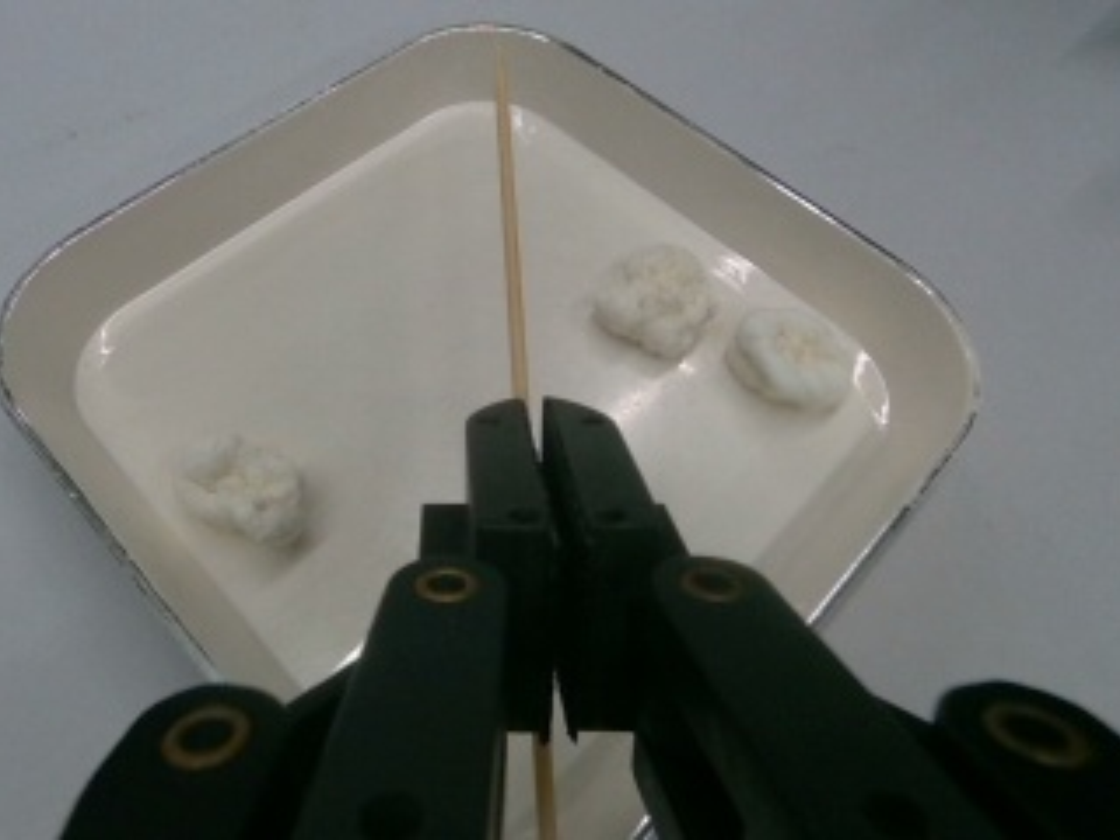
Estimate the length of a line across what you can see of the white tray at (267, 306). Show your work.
Physical size ~ 15.1 cm
Opposite edges: (151, 587), (820, 214)
Size in the image = sqrt((820 - 151)**2 + (587 - 214)**2) = 766 px
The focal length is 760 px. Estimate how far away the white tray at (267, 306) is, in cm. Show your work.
Distance from the camera = focal length * physical size / size in the image = 760 * 15.1 / 766 = 15.0 cm
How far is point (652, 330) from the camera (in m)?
0.156
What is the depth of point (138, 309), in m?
0.164
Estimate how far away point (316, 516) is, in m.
0.143
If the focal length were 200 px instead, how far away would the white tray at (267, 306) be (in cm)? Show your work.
Distance from the camera = focal length * physical size / size in the image = 200 * 15.1 / 766 = 3.9 cm
